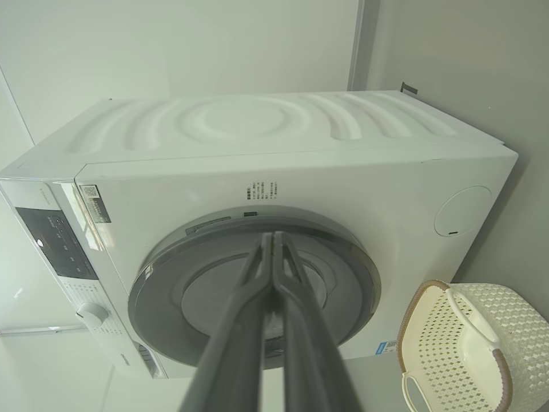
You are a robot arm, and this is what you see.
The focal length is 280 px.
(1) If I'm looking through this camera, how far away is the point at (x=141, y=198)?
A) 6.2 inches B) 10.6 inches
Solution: B)
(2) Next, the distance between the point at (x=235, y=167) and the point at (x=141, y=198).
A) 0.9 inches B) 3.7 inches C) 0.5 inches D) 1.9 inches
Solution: B)
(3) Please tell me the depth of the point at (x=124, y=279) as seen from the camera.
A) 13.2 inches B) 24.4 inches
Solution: A)
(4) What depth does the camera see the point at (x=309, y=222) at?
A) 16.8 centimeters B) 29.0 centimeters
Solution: B)
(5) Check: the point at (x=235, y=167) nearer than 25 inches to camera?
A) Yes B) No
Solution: A)
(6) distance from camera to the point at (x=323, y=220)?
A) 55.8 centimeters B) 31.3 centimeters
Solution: B)
